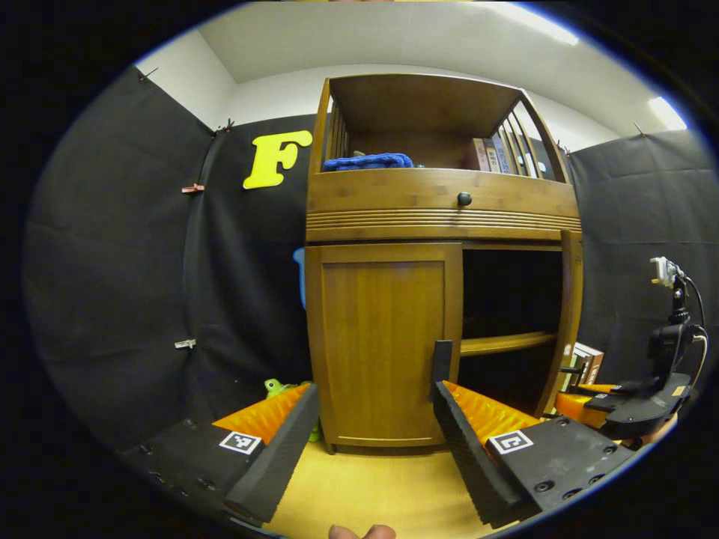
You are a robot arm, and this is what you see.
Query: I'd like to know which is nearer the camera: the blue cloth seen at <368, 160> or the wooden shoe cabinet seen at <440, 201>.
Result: The wooden shoe cabinet.
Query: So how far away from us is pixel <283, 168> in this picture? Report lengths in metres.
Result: About 0.839 metres.
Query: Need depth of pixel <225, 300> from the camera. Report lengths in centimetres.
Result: About 85.8 centimetres.
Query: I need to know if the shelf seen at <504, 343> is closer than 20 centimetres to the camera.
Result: Nope.
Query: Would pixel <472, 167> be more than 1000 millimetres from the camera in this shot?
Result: Nope.
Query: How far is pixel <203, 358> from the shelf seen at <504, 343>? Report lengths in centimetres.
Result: About 107.3 centimetres.
